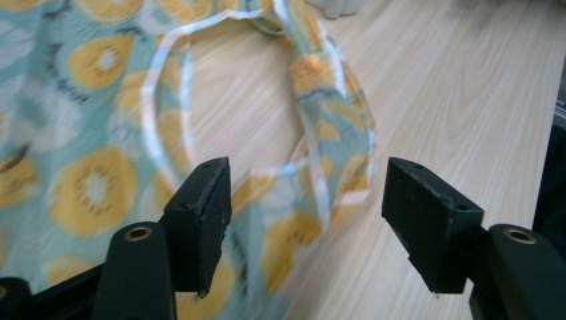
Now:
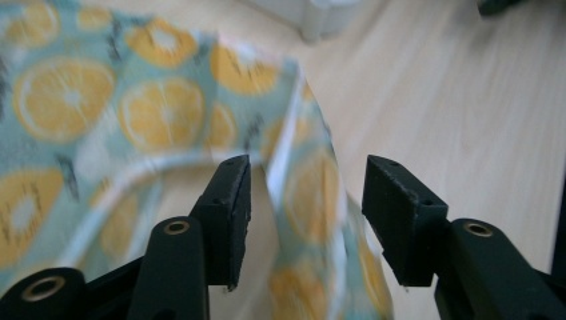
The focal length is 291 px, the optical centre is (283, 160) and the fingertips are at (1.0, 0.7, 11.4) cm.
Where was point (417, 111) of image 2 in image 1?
[421, 72]
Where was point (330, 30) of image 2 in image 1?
[349, 11]
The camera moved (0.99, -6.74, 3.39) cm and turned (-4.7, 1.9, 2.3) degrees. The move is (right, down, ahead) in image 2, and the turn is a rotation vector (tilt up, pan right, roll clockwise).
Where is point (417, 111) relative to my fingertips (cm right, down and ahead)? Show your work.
Same point in image 1: (421, 72)
Lens distortion: small
Corrected for the turn = (421, 72) rotated by (4.7, -1.9, -2.3) degrees = (409, 41)
Shift in y = 41 - 111 = -70 px
Pixels from centre = 41 - 160 = -119 px
Depth = (focal length * move down - pixels from centre * move ahead) / shift = (291 * (-6.74) - (-119) * 3.39) / (-70) = (-1961.34 - (-403.41)) / (-70) = -1557.93 / (-70) = 22.3 cm
Right of the camera = (x - centre x) * depth / focal length = (417 - 283) * 22.3 / 291 = 10.3 cm
Down from the camera = (y - centre y) * depth / focal length = (111 - 160) * 22.3 / 291 = -3.8 cm
From the fingertips = (right, down, depth) - fingertips = (10.3, -3.8, 22.3) - (1.0, 0.7, 11.4) = (9.3, -4.5, 10.9) cm
Between the fingers? no
